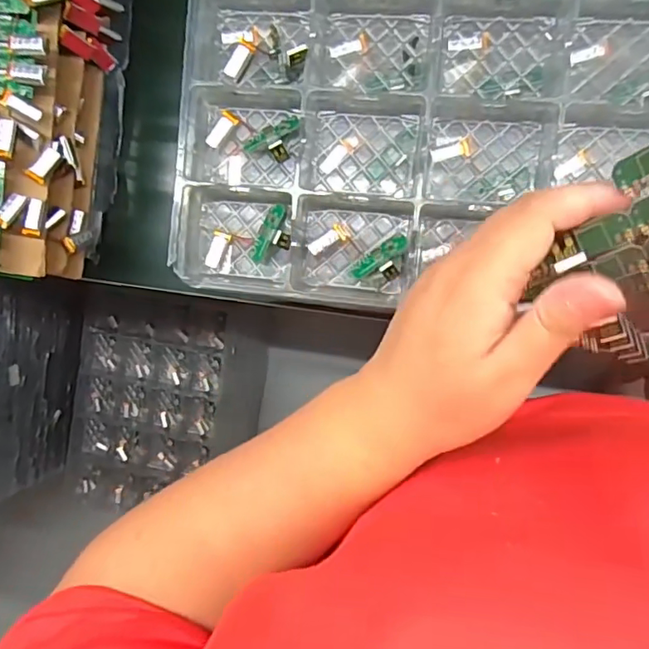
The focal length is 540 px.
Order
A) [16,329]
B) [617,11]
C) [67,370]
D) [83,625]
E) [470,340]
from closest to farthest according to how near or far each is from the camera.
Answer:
[470,340], [83,625], [617,11], [16,329], [67,370]

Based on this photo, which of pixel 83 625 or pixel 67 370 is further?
pixel 67 370

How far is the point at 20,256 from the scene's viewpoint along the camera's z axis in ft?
1.468

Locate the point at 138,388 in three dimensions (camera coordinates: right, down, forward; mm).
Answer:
(-383, 132, 1100)

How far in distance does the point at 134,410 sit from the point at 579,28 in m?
1.005

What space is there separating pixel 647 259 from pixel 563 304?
62 mm

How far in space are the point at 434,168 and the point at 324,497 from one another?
274 mm

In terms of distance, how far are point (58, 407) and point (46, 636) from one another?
1.005 m

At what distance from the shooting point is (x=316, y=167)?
1.384 feet

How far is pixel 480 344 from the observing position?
204mm

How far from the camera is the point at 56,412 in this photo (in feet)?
3.724

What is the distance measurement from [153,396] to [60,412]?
22.3 cm

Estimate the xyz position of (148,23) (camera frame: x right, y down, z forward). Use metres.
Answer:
(-0.183, -0.312, 0.545)

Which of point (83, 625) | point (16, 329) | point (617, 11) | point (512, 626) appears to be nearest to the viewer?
point (512, 626)

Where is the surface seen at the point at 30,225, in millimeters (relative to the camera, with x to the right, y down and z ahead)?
(-243, -82, 436)

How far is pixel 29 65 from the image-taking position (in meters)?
0.406

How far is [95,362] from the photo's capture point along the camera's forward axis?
1.107 metres

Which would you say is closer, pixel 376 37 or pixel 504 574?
pixel 504 574

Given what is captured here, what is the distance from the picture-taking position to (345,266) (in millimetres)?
428

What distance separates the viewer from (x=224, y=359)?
1.039 meters

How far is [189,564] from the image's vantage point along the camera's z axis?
0.262 meters

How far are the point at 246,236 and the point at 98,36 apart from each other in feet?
0.757

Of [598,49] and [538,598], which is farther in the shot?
[598,49]
